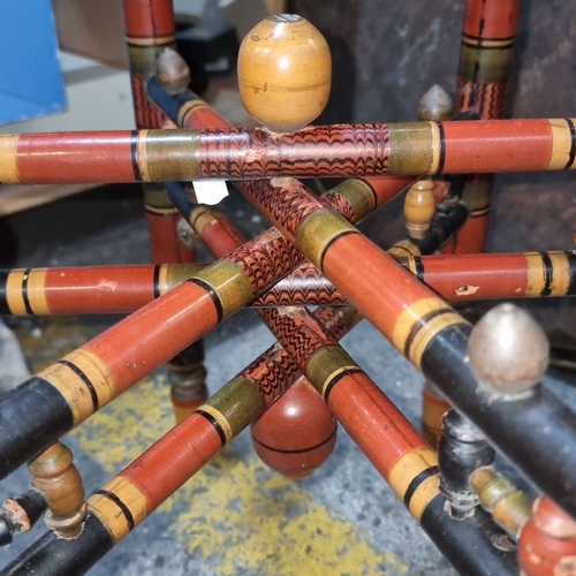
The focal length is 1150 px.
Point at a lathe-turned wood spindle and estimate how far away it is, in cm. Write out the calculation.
Position in the image: (60, 490)
Opposite edges: (48, 447), (73, 537)
Size in the image = √((73 − 48)² + (537 − 447)²) = 93 px
True size ≈ 4.0 cm
Depth = focal length × true size ÷ size in the image = 1150 × 4.0 ÷ 93 = 49.5 cm
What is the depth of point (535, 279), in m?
0.63
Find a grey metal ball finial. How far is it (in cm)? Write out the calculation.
Position in the image: (508, 350)
Opposite edges: (499, 305), (517, 393)
Size in the image = √((517 − 499)² + (393 − 305)²) = 90 px
True size ≈ 3.2 cm
Depth = focal length × true size ÷ size in the image = 1150 × 3.2 ÷ 90 = 40.9 cm
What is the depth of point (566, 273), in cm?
63.5
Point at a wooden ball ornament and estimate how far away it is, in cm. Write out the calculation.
Position in the image: (285, 73)
Opposite edges: (283, 14), (286, 131)
Size in the image = √((286 − 283)² + (131 − 14)²) = 117 px
True size ≈ 5.5 cm
Depth = focal length × true size ÷ size in the image = 1150 × 5.5 ÷ 117 = 54.1 cm
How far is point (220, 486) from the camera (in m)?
0.79
